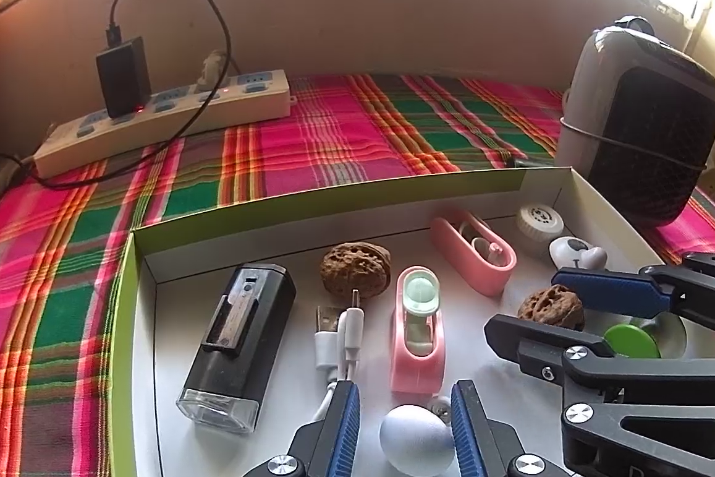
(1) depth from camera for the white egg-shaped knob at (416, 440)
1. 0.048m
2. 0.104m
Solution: 2
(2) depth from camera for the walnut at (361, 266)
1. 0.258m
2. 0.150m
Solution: 2
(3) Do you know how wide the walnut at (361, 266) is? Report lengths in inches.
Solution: 0.8in
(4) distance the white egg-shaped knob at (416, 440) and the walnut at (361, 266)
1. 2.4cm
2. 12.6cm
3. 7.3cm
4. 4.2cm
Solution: 3
